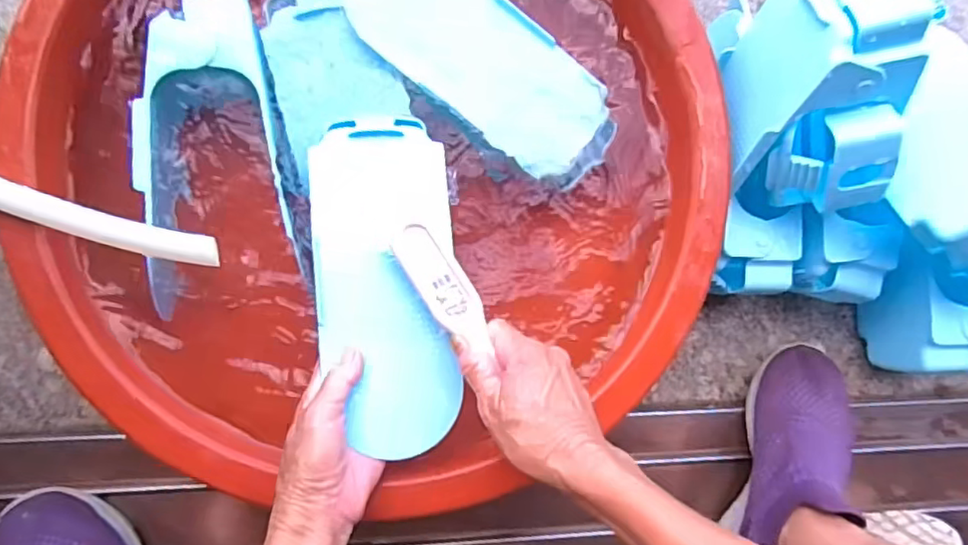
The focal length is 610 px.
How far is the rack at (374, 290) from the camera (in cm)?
44.9
